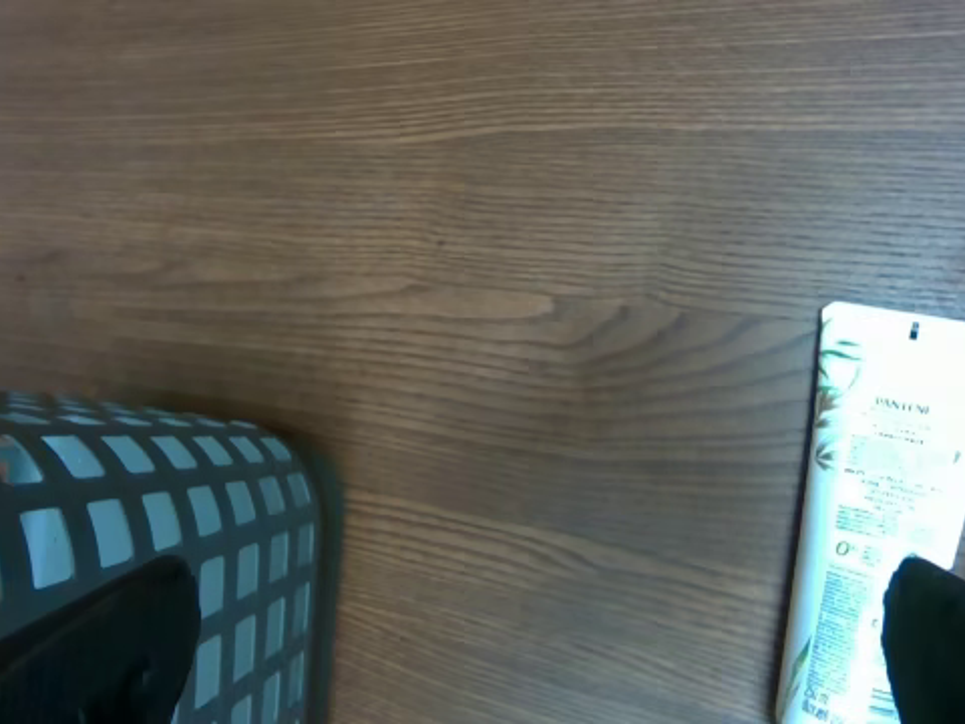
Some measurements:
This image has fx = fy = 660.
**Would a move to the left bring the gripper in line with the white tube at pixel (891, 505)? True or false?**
false

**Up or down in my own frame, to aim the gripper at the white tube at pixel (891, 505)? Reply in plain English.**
For pointing at the white tube at pixel (891, 505), the required vertical shift in the gripper's own frame is down.

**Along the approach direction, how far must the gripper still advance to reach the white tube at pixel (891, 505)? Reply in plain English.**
The forward offset of the white tube at pixel (891, 505) from the gripper's fingertips along the gripper's pointing direction is 147 mm.

